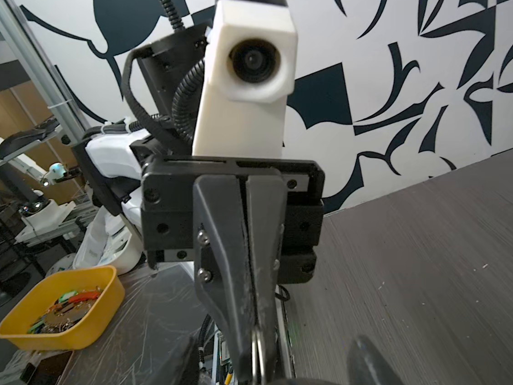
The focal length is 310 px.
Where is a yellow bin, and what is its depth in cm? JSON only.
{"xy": [80, 279], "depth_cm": 72.4}
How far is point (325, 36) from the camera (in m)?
0.61
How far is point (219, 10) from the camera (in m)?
0.12
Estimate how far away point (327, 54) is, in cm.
62.9
